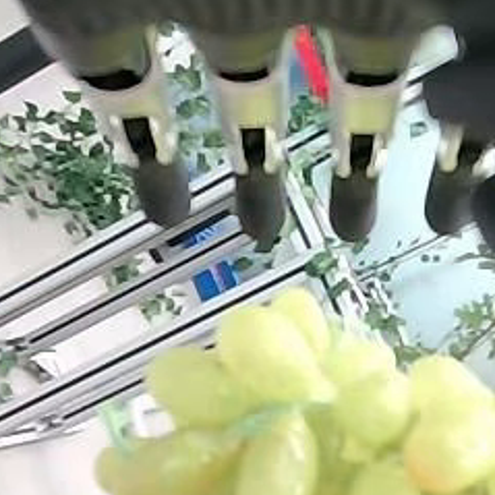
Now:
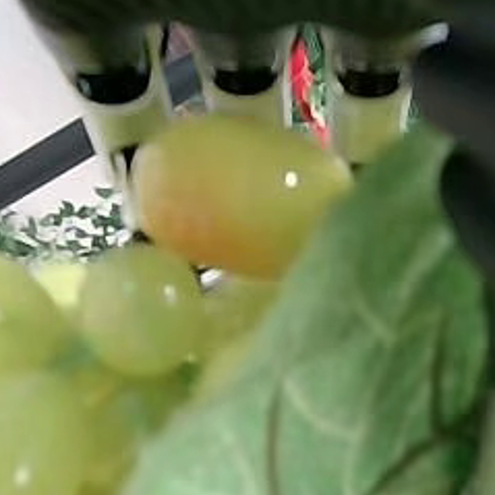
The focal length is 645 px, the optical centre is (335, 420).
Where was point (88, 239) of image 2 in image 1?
[53, 143]
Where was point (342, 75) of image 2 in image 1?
on the gripper
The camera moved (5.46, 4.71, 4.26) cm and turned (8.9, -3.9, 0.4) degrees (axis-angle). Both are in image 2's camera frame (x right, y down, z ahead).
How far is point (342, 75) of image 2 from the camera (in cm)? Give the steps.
In image 1: it moves with the camera, so can't triangulate
Estimated depth ≈ 12.5 cm
